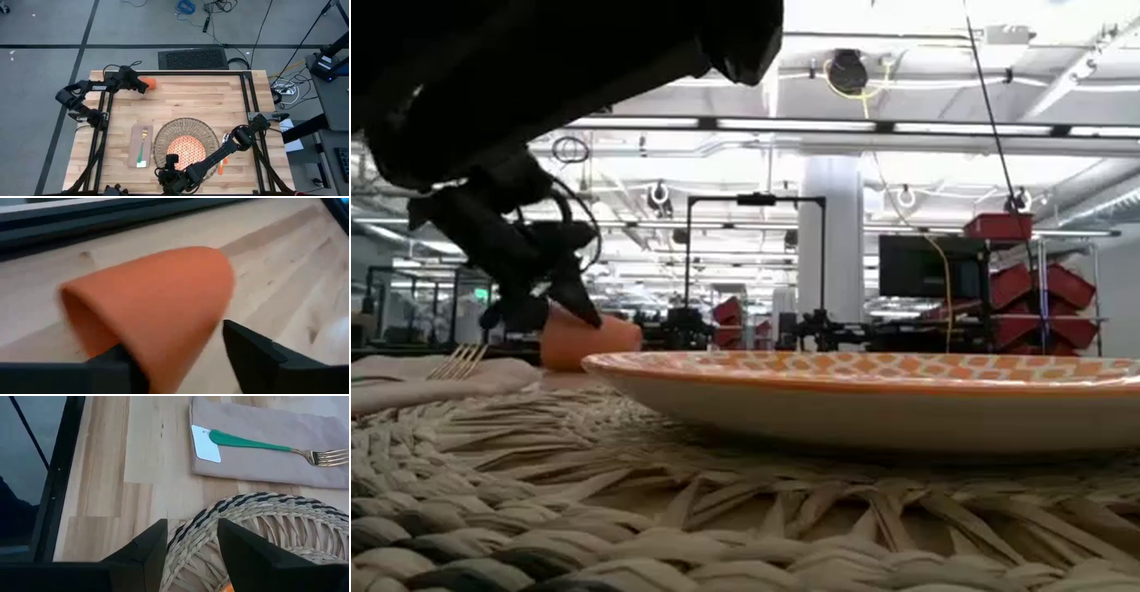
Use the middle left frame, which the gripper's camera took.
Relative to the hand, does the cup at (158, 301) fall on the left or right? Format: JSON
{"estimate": "left"}
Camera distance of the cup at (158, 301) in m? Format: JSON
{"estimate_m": 0.084}
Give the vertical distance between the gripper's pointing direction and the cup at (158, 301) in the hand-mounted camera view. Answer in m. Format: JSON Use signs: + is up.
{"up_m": 0.025}
